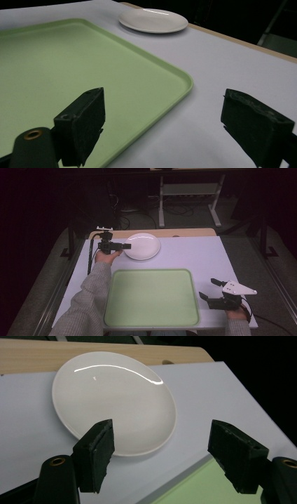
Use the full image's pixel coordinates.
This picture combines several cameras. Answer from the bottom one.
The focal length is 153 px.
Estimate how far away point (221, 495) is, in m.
0.26
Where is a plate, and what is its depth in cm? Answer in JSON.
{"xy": [115, 402], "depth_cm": 26.0}
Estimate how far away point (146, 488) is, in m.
0.21
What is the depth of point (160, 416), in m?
0.29
